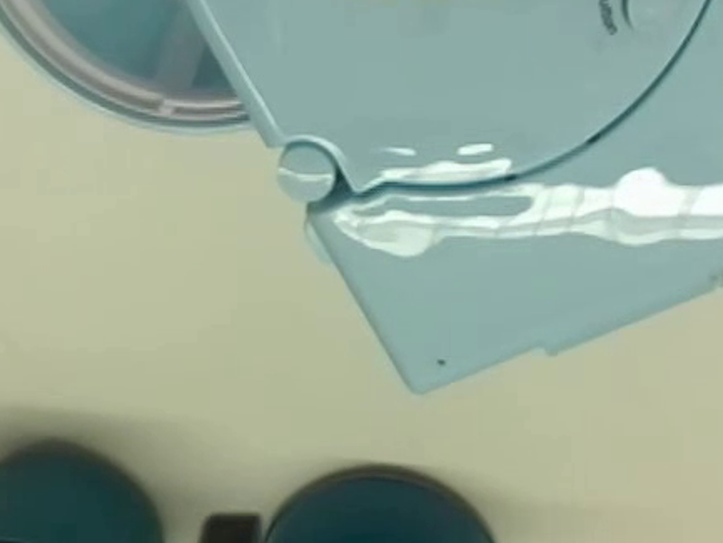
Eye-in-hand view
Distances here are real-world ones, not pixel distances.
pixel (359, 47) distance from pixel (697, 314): 295 millimetres
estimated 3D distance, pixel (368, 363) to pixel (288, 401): 46 millimetres
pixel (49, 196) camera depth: 554 millimetres
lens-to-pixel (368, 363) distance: 575 millimetres
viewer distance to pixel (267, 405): 591 millimetres
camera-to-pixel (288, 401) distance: 589 millimetres
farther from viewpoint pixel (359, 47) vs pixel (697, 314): pixel (697, 314)
